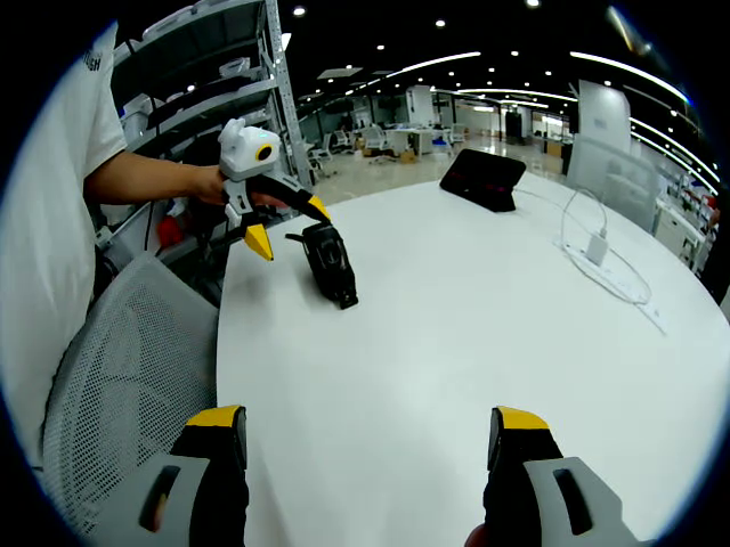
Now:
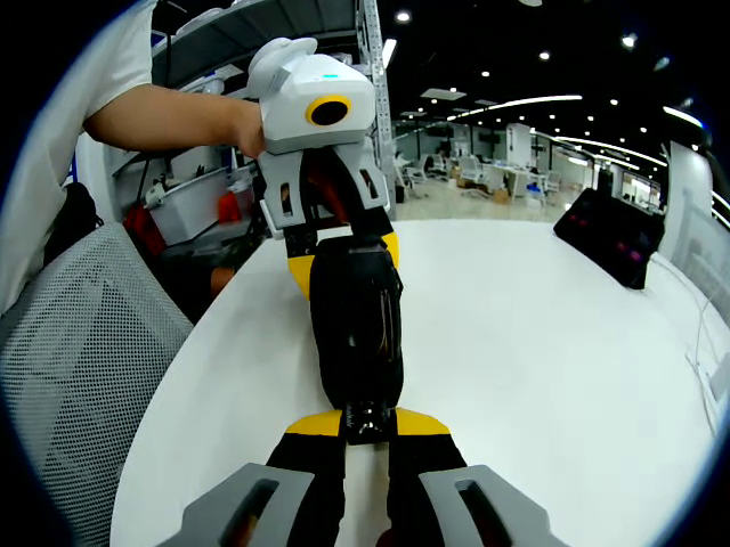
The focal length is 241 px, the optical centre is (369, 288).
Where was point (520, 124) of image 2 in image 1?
[419, 85]
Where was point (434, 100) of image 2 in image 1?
[330, 80]
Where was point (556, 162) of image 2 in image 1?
[460, 113]
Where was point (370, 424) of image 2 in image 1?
[351, 296]
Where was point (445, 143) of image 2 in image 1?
[346, 117]
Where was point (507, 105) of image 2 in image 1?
[404, 71]
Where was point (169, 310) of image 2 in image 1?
[199, 303]
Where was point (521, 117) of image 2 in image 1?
[420, 79]
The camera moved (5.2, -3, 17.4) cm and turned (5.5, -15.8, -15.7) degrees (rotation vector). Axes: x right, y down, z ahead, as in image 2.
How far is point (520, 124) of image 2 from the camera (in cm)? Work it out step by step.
Same point in image 1: (419, 85)
Lens distortion: too large to triangulate
Estimated depth ≈ 376.0 cm
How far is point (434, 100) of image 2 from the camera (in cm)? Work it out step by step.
Same point in image 1: (330, 80)
Lens distortion: too large to triangulate
Estimated depth ≈ 423.5 cm
